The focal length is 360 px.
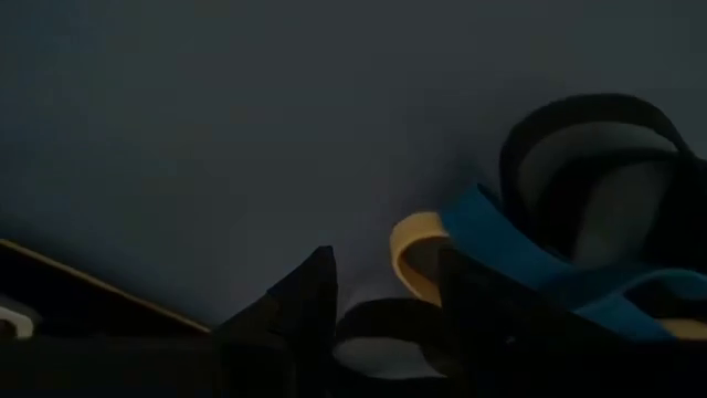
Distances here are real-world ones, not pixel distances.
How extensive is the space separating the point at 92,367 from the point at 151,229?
12.0 centimetres

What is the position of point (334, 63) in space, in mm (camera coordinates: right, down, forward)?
(-7, -46, 118)

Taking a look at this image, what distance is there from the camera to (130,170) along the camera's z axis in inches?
5.22

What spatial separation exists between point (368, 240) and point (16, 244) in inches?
5.70

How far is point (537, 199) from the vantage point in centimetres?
13.3

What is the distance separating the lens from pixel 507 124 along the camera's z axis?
0.126 metres

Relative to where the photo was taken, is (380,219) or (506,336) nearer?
(506,336)

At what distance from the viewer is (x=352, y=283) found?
0.153 m

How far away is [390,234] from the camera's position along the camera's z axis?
0.144 meters

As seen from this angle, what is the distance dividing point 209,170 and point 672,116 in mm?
167

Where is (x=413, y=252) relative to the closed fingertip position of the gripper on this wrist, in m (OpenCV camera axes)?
(0.012, 0.000, 0.027)

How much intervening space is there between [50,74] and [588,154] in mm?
187

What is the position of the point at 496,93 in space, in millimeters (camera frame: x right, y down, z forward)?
(48, -37, 121)

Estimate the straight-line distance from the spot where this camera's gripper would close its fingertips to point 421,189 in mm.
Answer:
38

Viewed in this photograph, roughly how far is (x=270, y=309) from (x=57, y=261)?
0.137m

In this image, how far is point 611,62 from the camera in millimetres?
117

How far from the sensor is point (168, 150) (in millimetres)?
129

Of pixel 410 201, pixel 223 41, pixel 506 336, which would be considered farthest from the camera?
pixel 410 201

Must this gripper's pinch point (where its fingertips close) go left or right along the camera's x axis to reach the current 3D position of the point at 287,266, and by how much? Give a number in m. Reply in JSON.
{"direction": "left", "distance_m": 0.039}

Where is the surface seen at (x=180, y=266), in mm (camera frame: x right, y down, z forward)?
(-74, 27, 149)

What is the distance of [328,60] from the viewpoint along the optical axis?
0.117 m

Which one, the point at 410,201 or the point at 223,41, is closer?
the point at 223,41

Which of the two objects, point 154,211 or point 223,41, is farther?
point 154,211

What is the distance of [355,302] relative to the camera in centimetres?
15.7

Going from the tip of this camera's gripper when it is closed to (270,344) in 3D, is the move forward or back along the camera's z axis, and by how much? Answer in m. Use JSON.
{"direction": "back", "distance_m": 0.060}

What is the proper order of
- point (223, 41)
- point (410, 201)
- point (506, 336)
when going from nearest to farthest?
1. point (506, 336)
2. point (223, 41)
3. point (410, 201)
